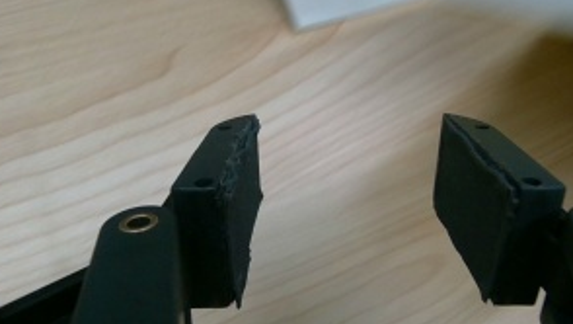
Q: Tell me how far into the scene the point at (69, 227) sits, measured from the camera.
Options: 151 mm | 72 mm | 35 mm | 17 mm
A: 151 mm
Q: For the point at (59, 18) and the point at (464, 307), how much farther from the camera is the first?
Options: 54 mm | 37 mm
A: 54 mm
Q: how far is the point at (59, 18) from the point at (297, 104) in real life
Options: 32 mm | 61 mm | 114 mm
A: 114 mm
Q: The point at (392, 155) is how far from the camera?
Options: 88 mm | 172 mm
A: 172 mm
